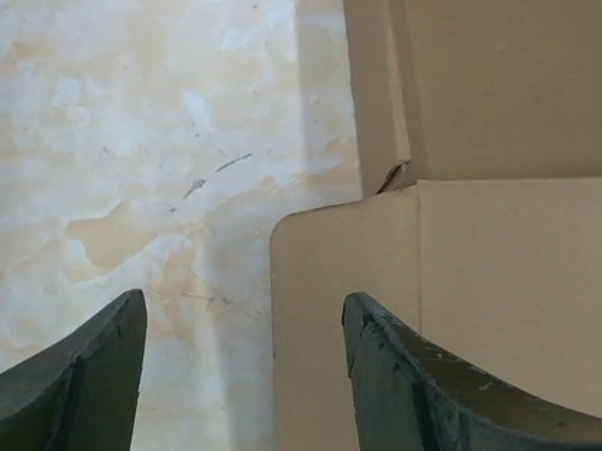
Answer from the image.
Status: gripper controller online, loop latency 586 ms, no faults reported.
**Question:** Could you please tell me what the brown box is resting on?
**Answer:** A pale, marbled surface

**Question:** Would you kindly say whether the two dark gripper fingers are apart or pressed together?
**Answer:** The two gripper fingers are apart.

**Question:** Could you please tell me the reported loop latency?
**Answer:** 586 ms

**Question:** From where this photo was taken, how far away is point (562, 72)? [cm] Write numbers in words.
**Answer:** thirty-one centimetres

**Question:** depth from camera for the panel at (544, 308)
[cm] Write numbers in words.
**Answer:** twenty-two centimetres

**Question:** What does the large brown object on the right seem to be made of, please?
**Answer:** It seems to be made of cardboard.

